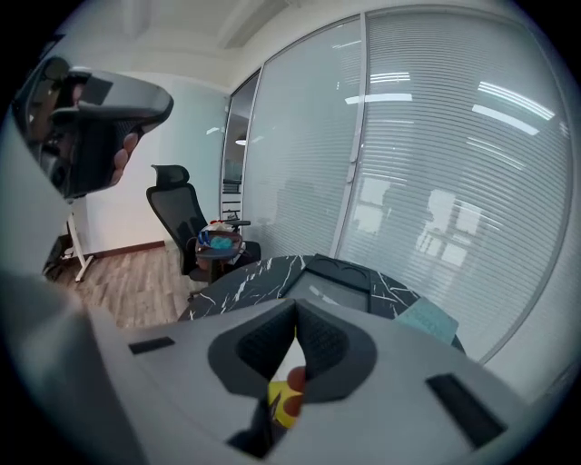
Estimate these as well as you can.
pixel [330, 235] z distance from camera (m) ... 0.724
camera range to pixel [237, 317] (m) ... 0.064
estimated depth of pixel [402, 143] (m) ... 0.416
